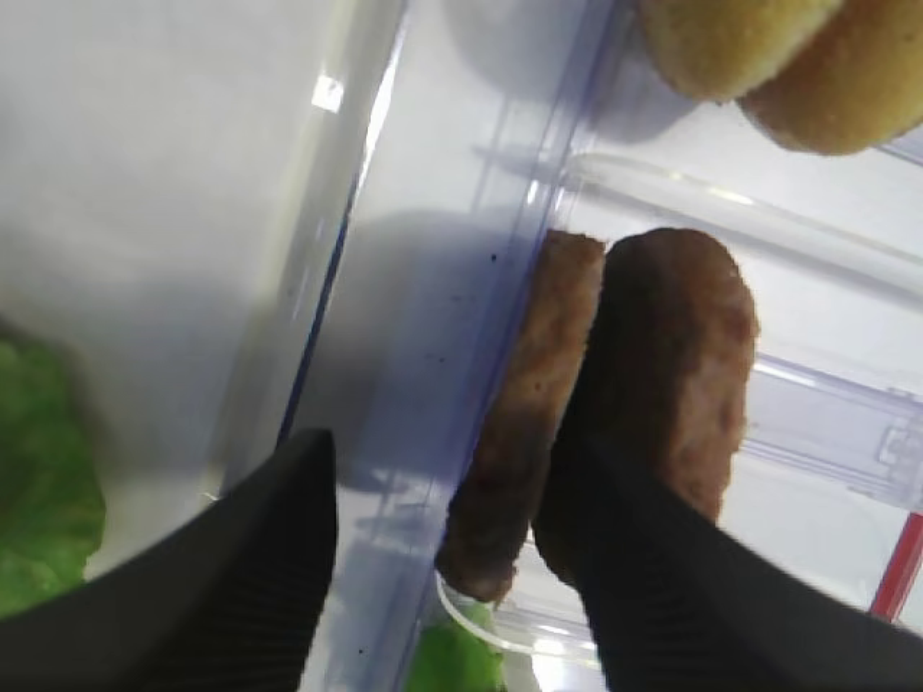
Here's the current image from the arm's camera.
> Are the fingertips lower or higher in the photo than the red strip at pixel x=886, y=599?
Higher
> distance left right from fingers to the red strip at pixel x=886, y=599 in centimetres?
Right by 15.5 cm
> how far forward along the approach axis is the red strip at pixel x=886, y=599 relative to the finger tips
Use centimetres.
9.9 cm
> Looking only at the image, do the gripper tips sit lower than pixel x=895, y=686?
No
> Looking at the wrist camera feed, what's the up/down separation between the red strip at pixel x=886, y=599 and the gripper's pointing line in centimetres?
Down by 12.1 cm
